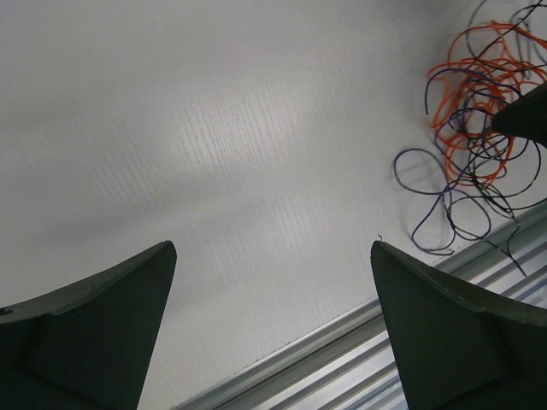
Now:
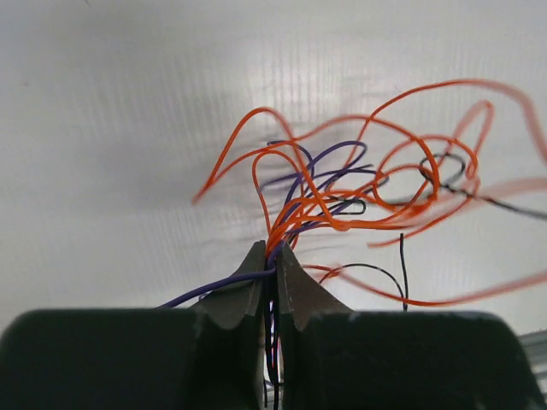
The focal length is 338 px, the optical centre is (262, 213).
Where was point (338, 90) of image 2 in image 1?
[214, 92]
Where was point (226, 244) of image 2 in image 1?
hidden
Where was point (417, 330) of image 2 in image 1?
on the gripper
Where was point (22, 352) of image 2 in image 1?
on the gripper
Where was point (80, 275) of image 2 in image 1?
hidden
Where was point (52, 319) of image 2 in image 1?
on the gripper
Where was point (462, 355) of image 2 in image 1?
on the gripper
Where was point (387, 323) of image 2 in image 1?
on the gripper
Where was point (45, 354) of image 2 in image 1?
on the gripper
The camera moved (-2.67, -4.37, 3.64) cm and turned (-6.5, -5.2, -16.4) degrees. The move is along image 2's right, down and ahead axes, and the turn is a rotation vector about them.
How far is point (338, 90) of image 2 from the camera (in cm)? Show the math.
Same point in image 1: (214, 92)
Lens distortion: small
Without the rotation = (214, 92) rotated by (6.5, 5.2, 16.4) degrees = (286, 43)
Parallax in x = 286 − 338 = -52 px
Pixels from centre = 286 − 262 = 24 px
Depth = (focal length × move right − pixels from centre × move ahead) ÷ parallax = (338 × (-2.67) − 24 × 3.64) ÷ (-52) = (-902.46 − 87.36) ÷ (-52) = -989.82 ÷ (-52) = 19.0 cm
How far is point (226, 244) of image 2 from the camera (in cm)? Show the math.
Same point in image 1: hidden, so can't triangulate
Estimated depth ≈ 21.2 cm
